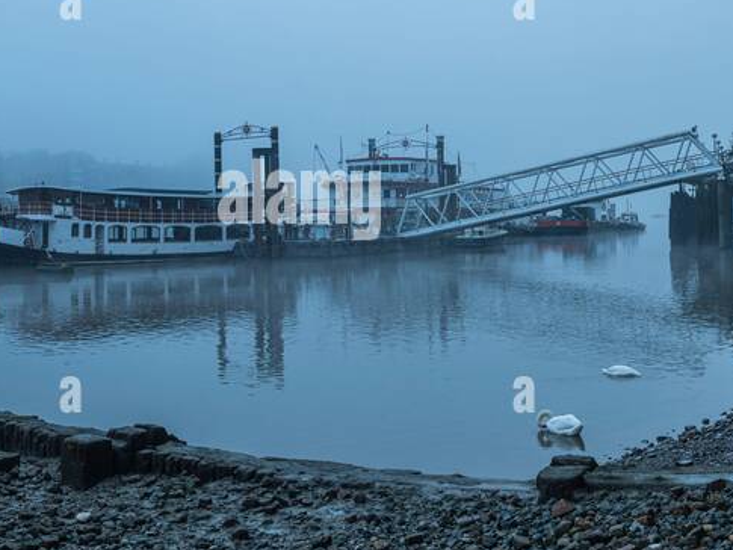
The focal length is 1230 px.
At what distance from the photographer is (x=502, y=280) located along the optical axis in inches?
2104

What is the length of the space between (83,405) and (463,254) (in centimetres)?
5975

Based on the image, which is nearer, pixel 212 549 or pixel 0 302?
pixel 212 549

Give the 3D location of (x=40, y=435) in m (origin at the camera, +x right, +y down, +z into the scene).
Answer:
(-2.81, 1.38, 10.44)

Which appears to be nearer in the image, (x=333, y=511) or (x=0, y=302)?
(x=333, y=511)

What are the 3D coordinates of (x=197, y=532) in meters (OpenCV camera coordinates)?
(-1.09, 1.65, 7.82)

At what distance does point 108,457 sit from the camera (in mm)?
9517

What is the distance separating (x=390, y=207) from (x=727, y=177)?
22.3 m

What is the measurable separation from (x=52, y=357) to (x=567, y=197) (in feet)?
113

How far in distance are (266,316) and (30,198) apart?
87.7 feet

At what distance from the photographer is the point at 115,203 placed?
6373 cm

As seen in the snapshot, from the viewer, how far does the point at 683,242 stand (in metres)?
80.4

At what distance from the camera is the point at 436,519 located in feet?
24.6

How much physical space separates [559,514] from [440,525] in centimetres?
71

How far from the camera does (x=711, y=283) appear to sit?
146 feet

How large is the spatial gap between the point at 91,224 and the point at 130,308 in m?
21.5

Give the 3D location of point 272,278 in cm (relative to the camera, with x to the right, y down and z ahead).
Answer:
(-423, 17, 5482)

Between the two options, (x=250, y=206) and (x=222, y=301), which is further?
(x=250, y=206)

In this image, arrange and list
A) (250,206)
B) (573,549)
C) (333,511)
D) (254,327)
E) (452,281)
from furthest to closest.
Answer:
1. (250,206)
2. (452,281)
3. (254,327)
4. (333,511)
5. (573,549)

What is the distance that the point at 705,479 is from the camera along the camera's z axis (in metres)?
7.58

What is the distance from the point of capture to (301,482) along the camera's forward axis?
8.84 meters

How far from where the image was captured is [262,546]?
24.2ft

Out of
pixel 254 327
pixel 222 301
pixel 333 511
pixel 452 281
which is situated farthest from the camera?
pixel 452 281
